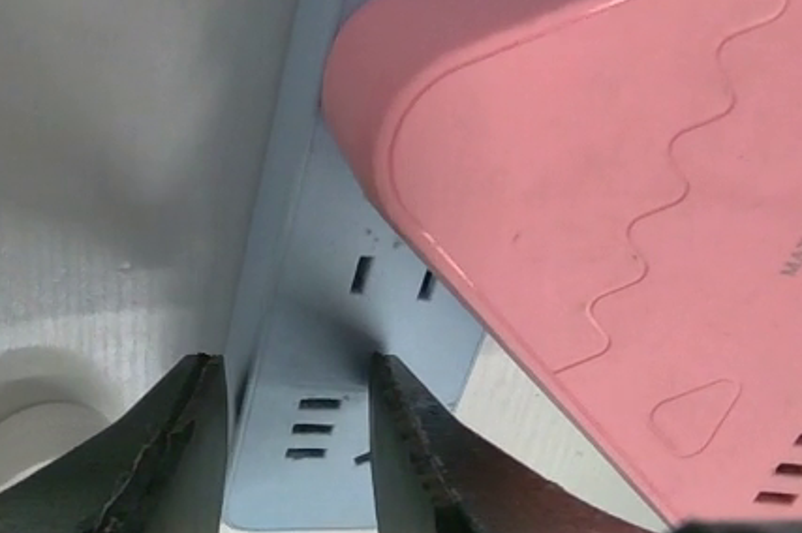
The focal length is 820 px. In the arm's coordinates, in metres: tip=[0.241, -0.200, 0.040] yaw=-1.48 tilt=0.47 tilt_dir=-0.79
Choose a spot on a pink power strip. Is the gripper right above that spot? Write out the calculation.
Pink power strip: pixel (733, 87)
Spot straight below the gripper: (288, 376)
Error right in the picture ≈ 0.047 m
Error up in the picture ≈ 0.061 m
Picture right, in the arm's axes = (cos(yaw), sin(yaw)) = (cos(-1.48), sin(-1.48)) = (0.091, -0.996)
Picture up, in the arm's axes = (-sin(yaw), cos(yaw)) = (0.996, 0.091)
Move = error right · picture right + error up · picture up = 0.047 · (0.091, -0.996) + 0.061 · (0.996, 0.091) = (0.065, -0.041) m
Goal = tip + move = (0.241, -0.200) + (0.065, -0.041) = (0.306, -0.241) m
Distance to move = √(0.065² + (-0.041)²) = 0.077 m
Lined up (within 0.02 m)? 0.077 ≥ 0.02, so no
